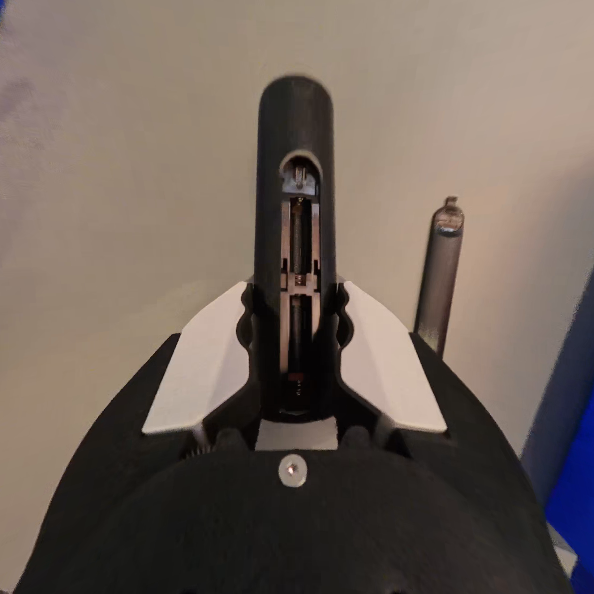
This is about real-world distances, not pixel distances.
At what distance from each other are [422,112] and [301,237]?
13.2 cm

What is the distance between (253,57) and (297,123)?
0.107 metres

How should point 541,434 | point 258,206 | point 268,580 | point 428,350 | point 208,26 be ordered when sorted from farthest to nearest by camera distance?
point 208,26 → point 541,434 → point 258,206 → point 428,350 → point 268,580

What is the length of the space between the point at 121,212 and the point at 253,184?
0.336ft

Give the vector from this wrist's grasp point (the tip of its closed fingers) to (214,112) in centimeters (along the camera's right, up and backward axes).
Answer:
(-5.9, 12.9, -3.7)

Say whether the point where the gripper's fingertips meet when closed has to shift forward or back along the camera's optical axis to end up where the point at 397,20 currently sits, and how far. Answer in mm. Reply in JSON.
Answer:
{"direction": "forward", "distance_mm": 26}

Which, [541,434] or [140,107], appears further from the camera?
[140,107]

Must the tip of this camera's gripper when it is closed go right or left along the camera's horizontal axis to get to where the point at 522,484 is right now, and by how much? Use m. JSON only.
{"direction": "right", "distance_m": 0.048}

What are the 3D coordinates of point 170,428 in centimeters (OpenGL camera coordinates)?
(-3.1, -3.3, -6.2)

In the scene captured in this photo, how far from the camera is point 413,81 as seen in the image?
0.170 metres

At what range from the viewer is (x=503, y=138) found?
0.539ft

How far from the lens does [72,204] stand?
19.0 centimetres

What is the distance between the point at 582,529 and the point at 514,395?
6.8 centimetres

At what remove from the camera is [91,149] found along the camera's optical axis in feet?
0.622

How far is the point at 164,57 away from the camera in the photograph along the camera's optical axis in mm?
186

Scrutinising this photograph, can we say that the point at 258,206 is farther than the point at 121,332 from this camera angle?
No

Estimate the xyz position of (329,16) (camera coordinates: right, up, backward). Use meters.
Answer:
(0.023, 0.198, -0.176)

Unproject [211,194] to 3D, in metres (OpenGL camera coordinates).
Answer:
(-0.062, 0.074, -0.181)

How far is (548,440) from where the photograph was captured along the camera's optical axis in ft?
0.520

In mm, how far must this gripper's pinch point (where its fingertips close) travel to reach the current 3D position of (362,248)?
59

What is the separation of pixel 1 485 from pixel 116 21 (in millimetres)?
365

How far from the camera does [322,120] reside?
128 millimetres

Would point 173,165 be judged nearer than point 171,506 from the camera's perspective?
No

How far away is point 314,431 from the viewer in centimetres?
17.2

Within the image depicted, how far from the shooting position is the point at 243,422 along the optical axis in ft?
0.246

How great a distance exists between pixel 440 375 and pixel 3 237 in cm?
30.5

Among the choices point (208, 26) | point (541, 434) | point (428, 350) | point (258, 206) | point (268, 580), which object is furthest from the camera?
point (208, 26)
